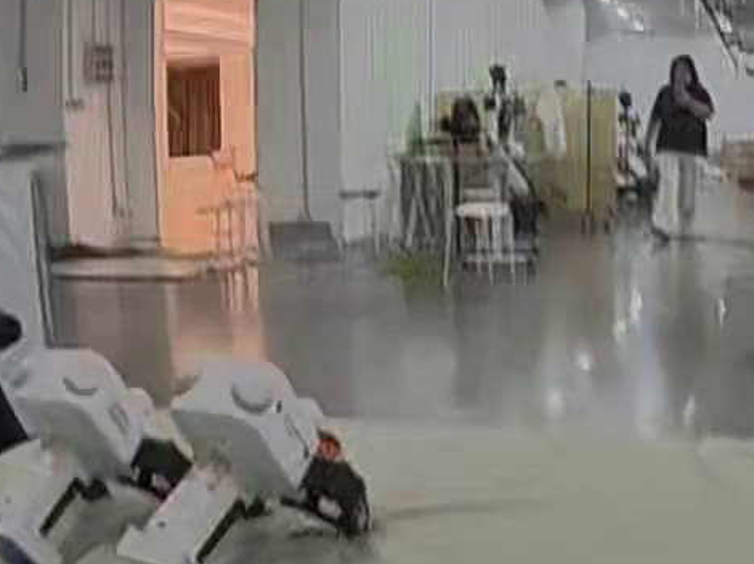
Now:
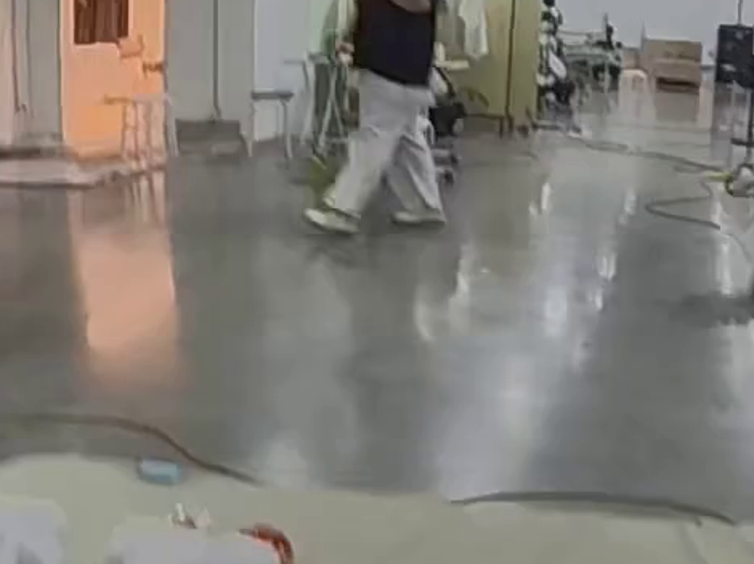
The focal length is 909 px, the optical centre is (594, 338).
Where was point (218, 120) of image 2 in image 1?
[309, 222]
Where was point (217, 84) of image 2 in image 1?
[307, 186]
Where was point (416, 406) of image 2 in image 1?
hidden
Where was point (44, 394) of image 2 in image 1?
hidden
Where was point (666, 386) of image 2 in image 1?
[729, 425]
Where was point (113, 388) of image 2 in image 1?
hidden
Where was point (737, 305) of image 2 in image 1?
out of view
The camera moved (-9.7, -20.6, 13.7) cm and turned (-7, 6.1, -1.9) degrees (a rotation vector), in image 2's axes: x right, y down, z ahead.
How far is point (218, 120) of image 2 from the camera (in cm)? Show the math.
In image 1: (309, 222)
Lens distortion: too large to triangulate
Depth ≈ 640.7 cm
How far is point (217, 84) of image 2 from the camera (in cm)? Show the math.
In image 1: (307, 186)
Lens distortion: too large to triangulate
Depth ≈ 632.1 cm
